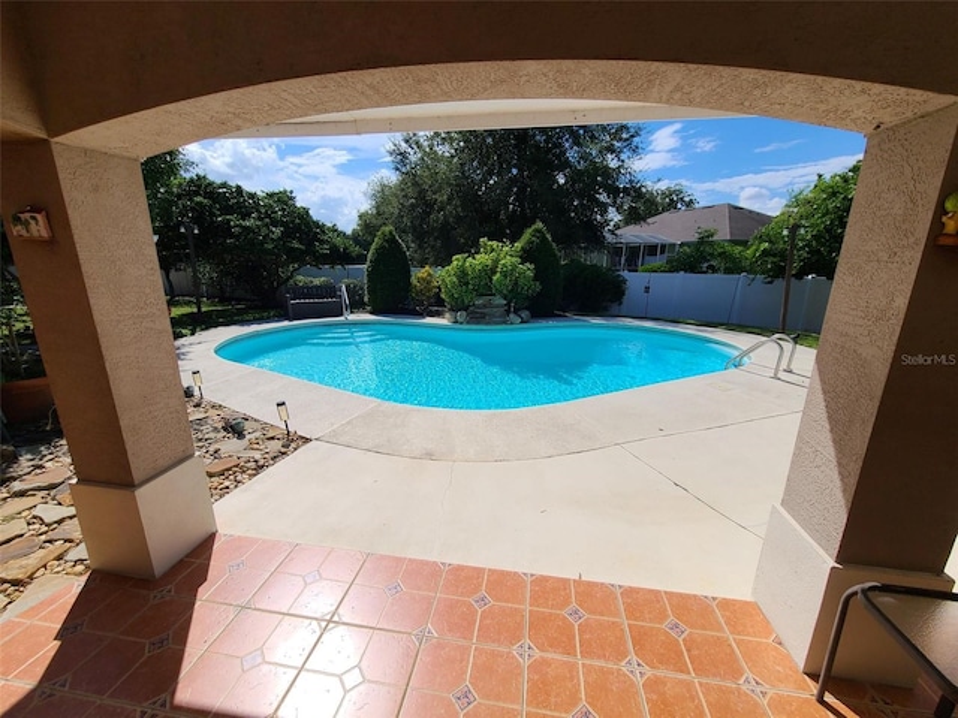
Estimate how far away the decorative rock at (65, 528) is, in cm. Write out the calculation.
Opposite edges: (44, 539), (81, 535)
Physical size ~ 29.1 cm
Apparent size = sqrt((81 - 44)**2 + (539 - 535)**2) = 37 px
Focal length ~ 390 px
Depth = focal length * physical size / apparent size = 390 * 29.1 / 37 = 306.7 cm
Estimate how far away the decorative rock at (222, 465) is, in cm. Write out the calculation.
Opposite edges: (207, 475), (238, 459)
Physical size ~ 34.8 cm
Apparent size = sqrt((238 - 207)**2 + (475 - 459)**2) = 35 px
Depth = focal length * physical size / apparent size = 390 * 34.8 / 35 = 387.8 cm
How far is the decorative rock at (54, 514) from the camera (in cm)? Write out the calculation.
Opposite edges: (32, 514), (75, 514)
Physical size ~ 36.2 cm
Apparent size = 75 - 32 = 43 px
Depth = focal length * physical size / apparent size = 390 * 36.2 / 43 = 328.3 cm
